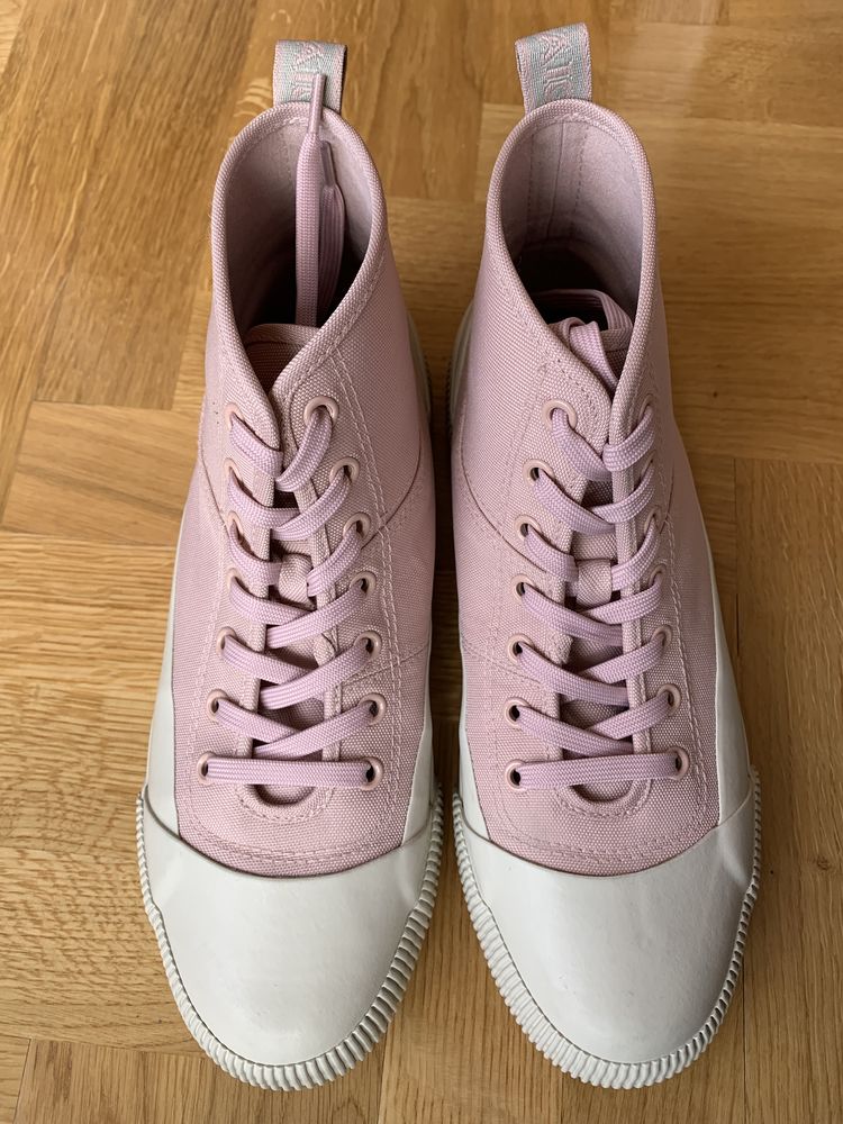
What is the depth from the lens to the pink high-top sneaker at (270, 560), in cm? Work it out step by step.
Edges: (289, 39), (289, 1088)
Actual span across the line of sight: about 31.6 cm
Span in the image = 1088 - 39 = 1049 px
Focal length: about 840 px
Depth = focal length * actual span / span in the image = 840 * 31.6 / 1049 = 25.3 cm
